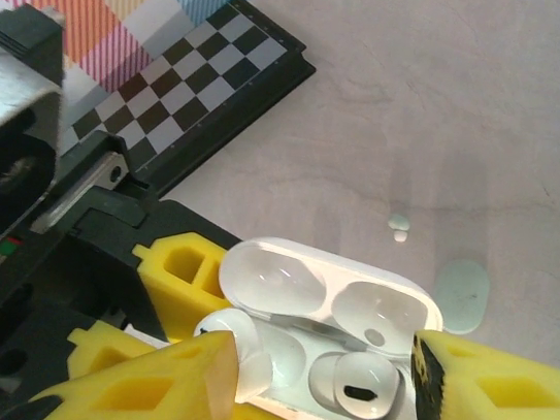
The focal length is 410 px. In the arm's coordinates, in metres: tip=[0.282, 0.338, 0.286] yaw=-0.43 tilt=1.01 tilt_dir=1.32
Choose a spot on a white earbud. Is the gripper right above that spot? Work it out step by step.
White earbud: at (357, 382)
Spot straight below the gripper: (334, 358)
Error right in the picture: about 0.006 m
Error up in the picture: about -0.006 m
Picture right, in the arm's axes = (cos(yaw), sin(yaw)) = (cos(-0.43), sin(-0.43)) = (0.909, -0.417)
Picture up, in the arm's axes = (-sin(yaw), cos(yaw)) = (0.417, 0.909)
Move = error right * picture right + error up * picture up = 0.006 * (0.909, -0.417) + (-0.006) * (0.417, 0.909) = (0.003, -0.008) m
Target = tip + move = (0.282, 0.338) + (0.003, -0.008) = (0.285, 0.330) m
Distance to move = sqrt(0.003^2 + (-0.008)^2) = 0.009 m
Lined up (within 0.02 m)? 0.009 < 0.02, so yes
